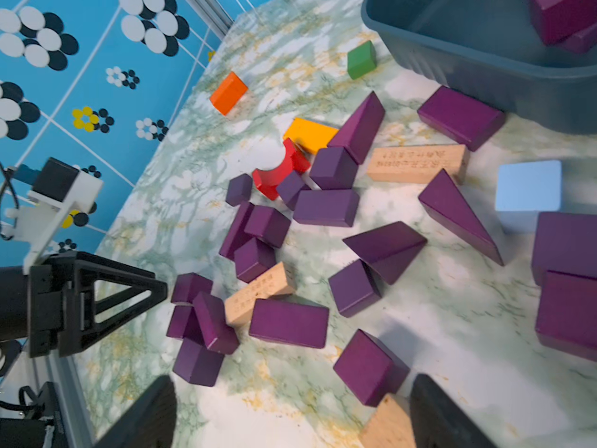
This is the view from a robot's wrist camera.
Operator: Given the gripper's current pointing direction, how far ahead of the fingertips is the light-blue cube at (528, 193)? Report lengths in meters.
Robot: Roughly 0.102 m.
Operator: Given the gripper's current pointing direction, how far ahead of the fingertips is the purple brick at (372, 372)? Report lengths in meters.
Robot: Roughly 0.064 m.
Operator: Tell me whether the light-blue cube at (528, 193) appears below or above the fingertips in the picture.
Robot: In the picture, the light-blue cube at (528, 193) is above the fingertips.
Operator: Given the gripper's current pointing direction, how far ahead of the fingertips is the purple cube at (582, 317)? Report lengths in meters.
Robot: Roughly 0.047 m.
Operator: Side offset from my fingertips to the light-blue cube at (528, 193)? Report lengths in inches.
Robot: About 5.3 in right, I think.
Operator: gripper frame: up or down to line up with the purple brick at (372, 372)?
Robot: Move down.
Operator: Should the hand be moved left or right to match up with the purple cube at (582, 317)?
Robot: For the purple cube at (582, 317), it's right.
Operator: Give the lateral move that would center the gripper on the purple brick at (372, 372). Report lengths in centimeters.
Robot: Estimate: 5.0 cm right.
